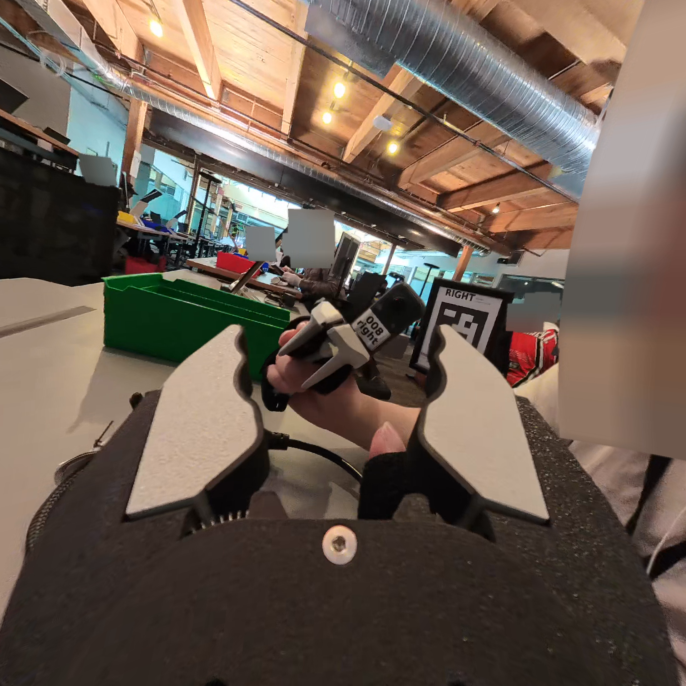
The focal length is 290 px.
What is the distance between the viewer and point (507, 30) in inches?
97.08

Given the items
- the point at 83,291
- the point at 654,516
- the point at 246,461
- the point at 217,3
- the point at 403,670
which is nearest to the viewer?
the point at 403,670

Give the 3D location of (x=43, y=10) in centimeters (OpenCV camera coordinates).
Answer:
(-323.4, -359.3, 310.7)

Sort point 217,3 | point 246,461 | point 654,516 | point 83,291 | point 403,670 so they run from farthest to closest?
point 217,3 > point 83,291 > point 654,516 > point 246,461 > point 403,670

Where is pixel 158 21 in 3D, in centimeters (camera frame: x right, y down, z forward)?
(-243.6, -424.7, 380.7)

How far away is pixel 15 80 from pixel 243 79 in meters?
3.62

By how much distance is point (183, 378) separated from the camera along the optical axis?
0.297 ft

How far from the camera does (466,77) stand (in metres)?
2.20

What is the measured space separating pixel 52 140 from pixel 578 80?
14.022ft

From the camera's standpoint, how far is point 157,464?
0.215 ft

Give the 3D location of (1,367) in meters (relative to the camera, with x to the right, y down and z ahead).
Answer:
(-0.374, 0.027, 0.315)

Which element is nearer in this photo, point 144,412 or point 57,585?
point 57,585

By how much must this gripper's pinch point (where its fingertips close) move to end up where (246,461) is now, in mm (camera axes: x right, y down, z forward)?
(-22, 36, -77)

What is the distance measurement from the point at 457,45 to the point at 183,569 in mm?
3058

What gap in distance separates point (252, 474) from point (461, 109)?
467.1 cm

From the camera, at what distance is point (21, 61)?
178.59 inches

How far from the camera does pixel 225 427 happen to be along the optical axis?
7.5 centimetres

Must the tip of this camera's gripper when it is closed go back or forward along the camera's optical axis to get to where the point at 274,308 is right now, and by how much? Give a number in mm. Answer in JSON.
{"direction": "forward", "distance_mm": 524}

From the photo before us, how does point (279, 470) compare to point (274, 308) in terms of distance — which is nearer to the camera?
point (279, 470)

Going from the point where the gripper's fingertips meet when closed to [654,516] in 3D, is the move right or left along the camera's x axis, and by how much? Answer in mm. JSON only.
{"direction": "right", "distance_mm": 302}

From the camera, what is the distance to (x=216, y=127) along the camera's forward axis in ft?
15.73

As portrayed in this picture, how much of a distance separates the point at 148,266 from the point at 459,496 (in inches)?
198.88

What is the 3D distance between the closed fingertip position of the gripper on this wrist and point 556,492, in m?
0.10

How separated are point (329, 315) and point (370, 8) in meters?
2.81

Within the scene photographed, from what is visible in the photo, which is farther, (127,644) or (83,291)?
(83,291)

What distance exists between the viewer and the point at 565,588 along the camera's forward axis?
0.157 ft

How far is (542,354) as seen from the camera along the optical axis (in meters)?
1.79
